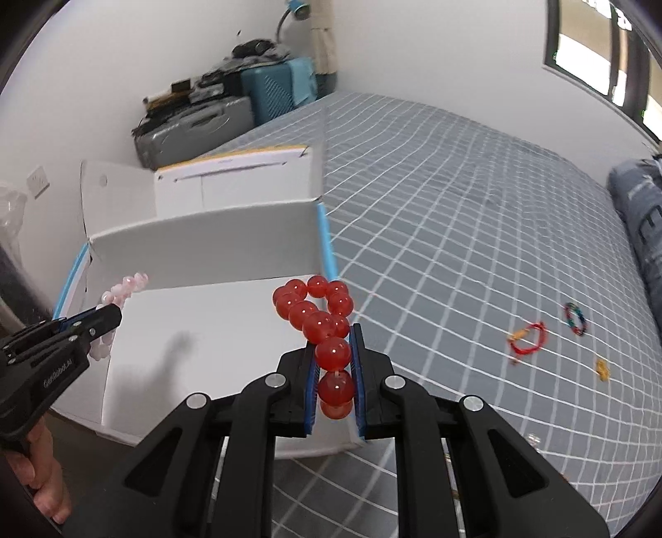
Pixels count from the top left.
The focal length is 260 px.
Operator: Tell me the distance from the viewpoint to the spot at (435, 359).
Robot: 26.5 centimetres
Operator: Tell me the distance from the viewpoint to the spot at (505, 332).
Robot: 28.5 centimetres
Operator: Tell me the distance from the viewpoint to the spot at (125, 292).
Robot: 14.9 centimetres
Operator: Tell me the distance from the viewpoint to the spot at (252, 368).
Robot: 25.6 centimetres
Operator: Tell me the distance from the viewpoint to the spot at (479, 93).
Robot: 75.7 centimetres
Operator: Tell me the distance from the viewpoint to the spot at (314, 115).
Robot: 87.0 centimetres
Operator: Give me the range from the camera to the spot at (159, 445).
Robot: 4.2 centimetres
